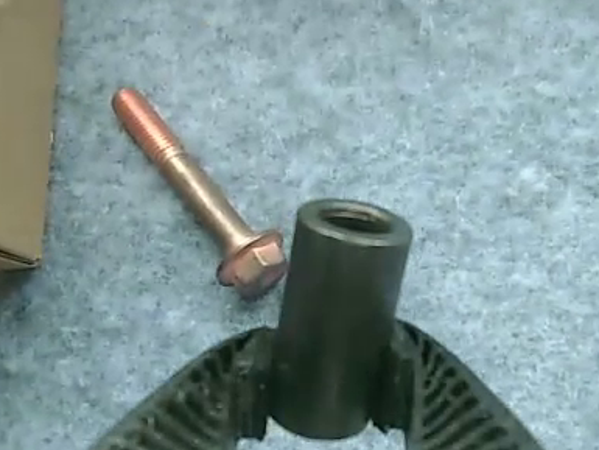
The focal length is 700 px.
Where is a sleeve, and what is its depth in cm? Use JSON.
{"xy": [338, 319], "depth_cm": 10.9}
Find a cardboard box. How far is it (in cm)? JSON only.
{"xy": [5, 67], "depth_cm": 18.4}
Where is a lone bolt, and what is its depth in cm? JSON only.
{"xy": [195, 195], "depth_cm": 19.6}
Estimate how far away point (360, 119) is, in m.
0.208
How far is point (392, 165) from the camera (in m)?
0.203
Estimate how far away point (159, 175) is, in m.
0.208
